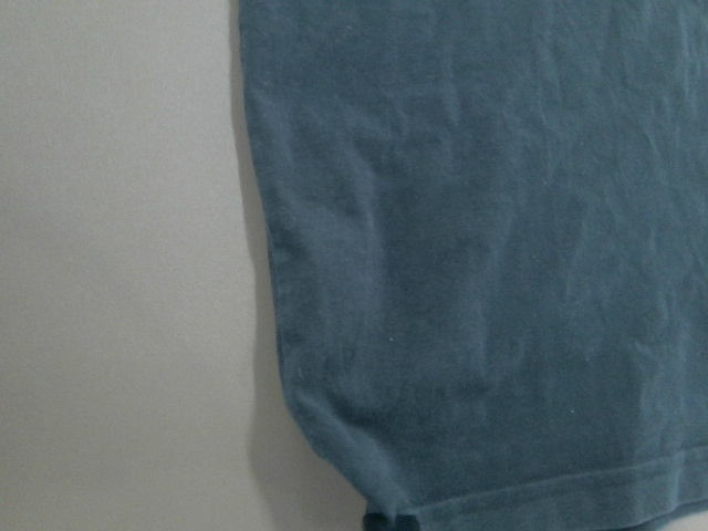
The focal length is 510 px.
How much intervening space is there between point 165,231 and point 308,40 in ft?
0.311

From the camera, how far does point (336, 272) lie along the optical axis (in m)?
0.188

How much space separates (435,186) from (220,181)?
0.276ft

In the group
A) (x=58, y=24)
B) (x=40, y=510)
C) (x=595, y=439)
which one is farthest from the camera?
(x=595, y=439)

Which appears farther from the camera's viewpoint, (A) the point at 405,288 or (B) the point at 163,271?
(A) the point at 405,288

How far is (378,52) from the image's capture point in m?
0.213

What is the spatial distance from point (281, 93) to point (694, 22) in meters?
0.230

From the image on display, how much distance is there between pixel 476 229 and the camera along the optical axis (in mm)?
211

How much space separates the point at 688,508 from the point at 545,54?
0.210 m

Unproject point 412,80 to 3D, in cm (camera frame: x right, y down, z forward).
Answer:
(2.4, -7.9, 21.5)

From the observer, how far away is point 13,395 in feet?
0.511

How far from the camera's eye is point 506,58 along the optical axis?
0.231 meters

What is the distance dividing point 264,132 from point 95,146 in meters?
0.058

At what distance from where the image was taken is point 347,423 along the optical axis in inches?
7.12

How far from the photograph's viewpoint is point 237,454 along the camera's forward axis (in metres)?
0.171

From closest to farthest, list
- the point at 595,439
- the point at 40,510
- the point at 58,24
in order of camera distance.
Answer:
the point at 40,510
the point at 58,24
the point at 595,439

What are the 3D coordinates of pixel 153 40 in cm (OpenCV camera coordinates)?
(-7.3, -8.3, 18.7)

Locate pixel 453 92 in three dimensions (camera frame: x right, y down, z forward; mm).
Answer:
(42, -75, 220)

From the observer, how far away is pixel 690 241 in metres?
0.244

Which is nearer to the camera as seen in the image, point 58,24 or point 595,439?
point 58,24

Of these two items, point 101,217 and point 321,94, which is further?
point 321,94

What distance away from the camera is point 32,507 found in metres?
0.152

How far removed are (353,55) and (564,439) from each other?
0.577 ft
